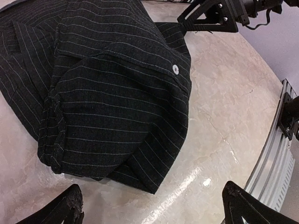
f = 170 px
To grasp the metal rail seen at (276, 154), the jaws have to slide right.
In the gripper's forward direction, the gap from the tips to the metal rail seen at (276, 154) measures 152 mm.
